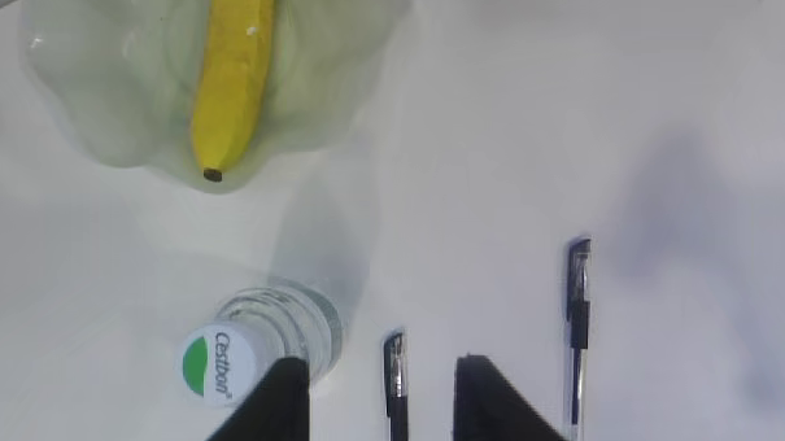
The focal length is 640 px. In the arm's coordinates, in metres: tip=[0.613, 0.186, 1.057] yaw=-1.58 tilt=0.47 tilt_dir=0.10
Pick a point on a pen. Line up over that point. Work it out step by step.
Pen: at (393, 346)
Spot straight below the gripper: (399, 328)
Gap right in the picture ~ -0.003 m
Gap up in the picture ~ -0.011 m
Picture right, in the arm's axes = (cos(yaw), sin(yaw)) = (cos(-1.58), sin(-1.58)) = (-0.009, -1.000)
Picture up, in the arm's axes = (-sin(yaw), cos(yaw)) = (1.000, -0.009)
Move = gap right * picture right + gap up * picture up = -0.003 * (-0.009, -1.000) + (-0.011) * (1.000, -0.009) = (-0.011, 0.003) m
New position = tip + move = (0.613, 0.186) + (-0.011, 0.003) = (0.602, 0.189) m
Distance to move = sqrt((-0.011)**2 + 0.003**2) = 0.011 m
Lined up already (within 0.02 m)? 0.011 < 0.02, so yes
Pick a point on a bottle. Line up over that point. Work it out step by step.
Bottle: at (267, 326)
Spot straight below the gripper: (399, 328)
Gap right in the picture ~ -0.052 m
Gap up in the picture ~ 0.008 m
Picture right, in the arm's axes = (cos(yaw), sin(yaw)) = (cos(-1.58), sin(-1.58)) = (-0.009, -1.000)
Picture up, in the arm's axes = (-sin(yaw), cos(yaw)) = (1.000, -0.009)
Move = gap right * picture right + gap up * picture up = -0.052 * (-0.009, -1.000) + 0.008 * (1.000, -0.009) = (0.008, 0.052) m
New position = tip + move = (0.613, 0.186) + (0.008, 0.052) = (0.621, 0.238) m
Distance to move = sqrt(0.008**2 + 0.052**2) = 0.053 m
Lined up already (within 0.02 m)? 0.053 >= 0.02, so no
